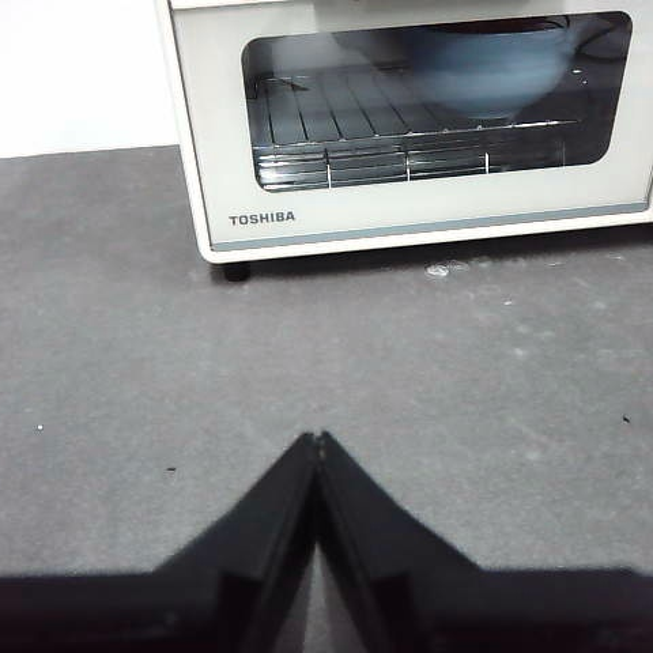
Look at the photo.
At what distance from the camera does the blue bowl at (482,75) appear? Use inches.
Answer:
14.1
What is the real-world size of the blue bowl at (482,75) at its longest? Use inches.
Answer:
3.5
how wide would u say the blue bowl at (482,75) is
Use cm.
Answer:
4.7
